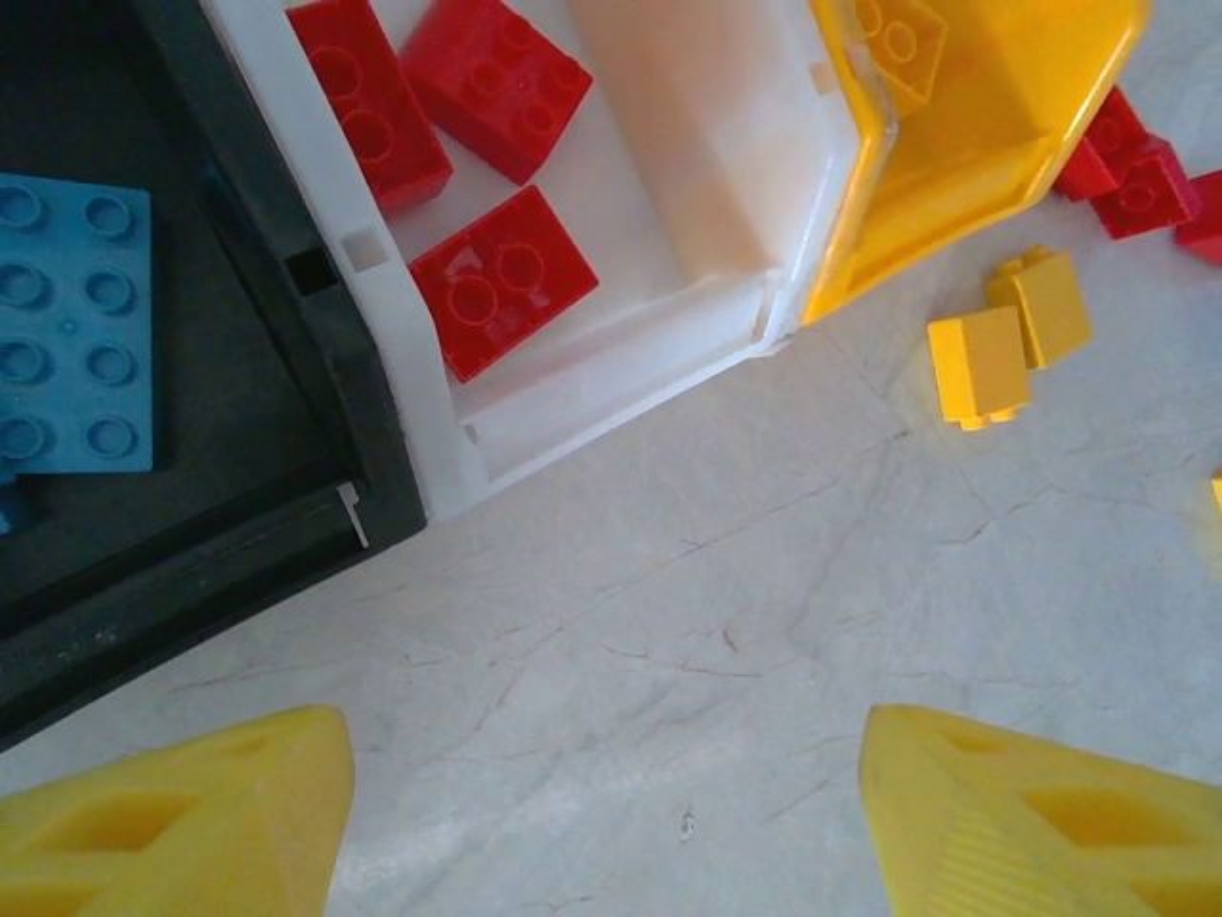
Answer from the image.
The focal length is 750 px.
For the yellow brick located at 978,348, the width is 1.3in.
Of the yellow bin located at 995,85 and the blue brick located at 73,239, the camera is closer to the blue brick.
